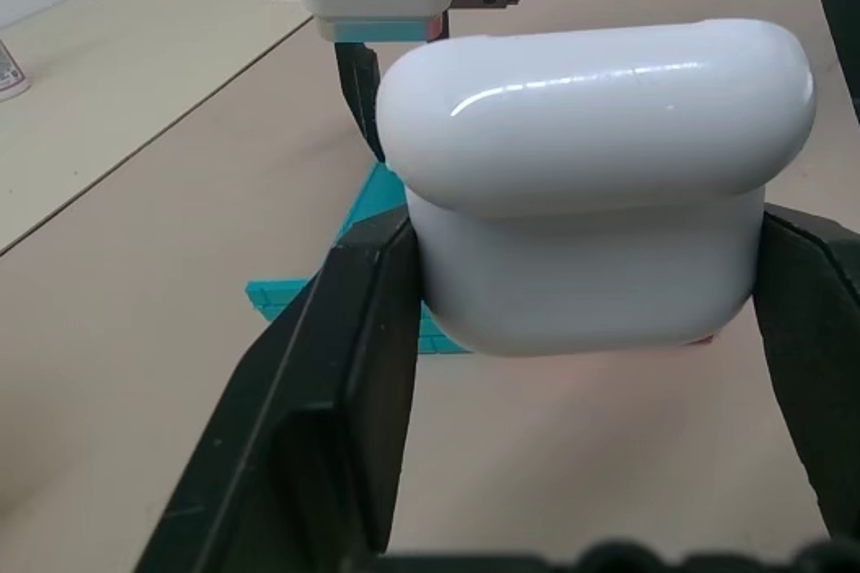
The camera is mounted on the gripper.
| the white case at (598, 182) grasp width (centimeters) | 4.7 |
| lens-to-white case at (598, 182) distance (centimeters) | 7.4 |
